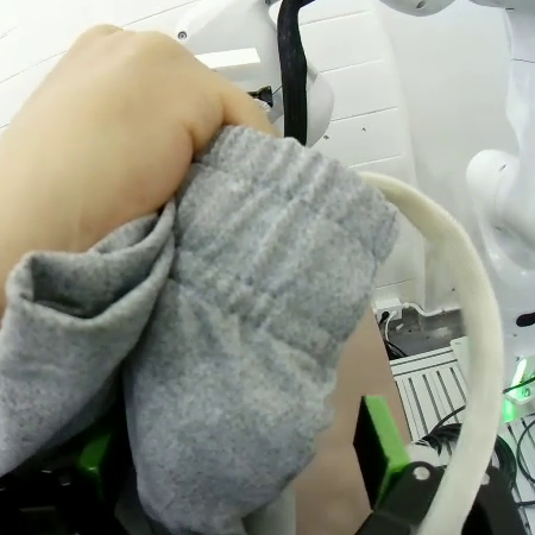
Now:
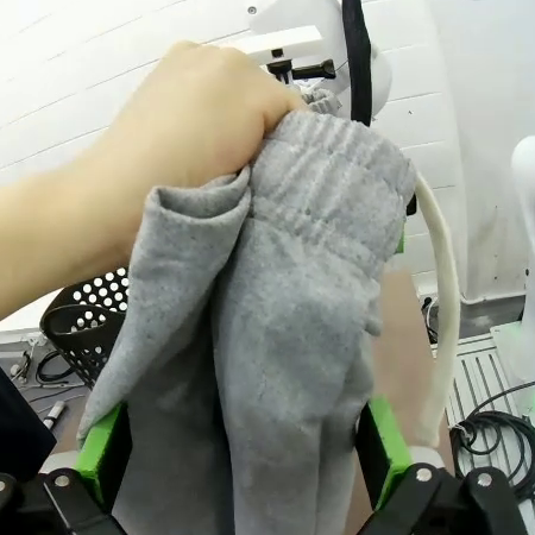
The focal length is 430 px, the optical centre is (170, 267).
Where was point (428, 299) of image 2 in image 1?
[386, 313]
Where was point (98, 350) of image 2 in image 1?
hidden
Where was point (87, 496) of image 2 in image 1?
on the gripper
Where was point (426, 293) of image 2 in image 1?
[383, 307]
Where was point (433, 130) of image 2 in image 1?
[387, 146]
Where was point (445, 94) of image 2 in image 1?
[398, 110]
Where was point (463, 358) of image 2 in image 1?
[423, 372]
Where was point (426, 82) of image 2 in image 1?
[379, 99]
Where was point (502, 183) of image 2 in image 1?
[457, 196]
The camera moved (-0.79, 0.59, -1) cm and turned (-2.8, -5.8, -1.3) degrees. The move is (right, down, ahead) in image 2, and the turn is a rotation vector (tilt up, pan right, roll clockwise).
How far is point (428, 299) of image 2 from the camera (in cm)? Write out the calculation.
In image 1: (386, 313)
Lens distortion: too large to triangulate
Depth by eye: about 162.5 cm
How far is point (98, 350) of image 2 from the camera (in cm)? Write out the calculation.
In image 1: hidden, so can't triangulate
Depth by eye: about 56.0 cm
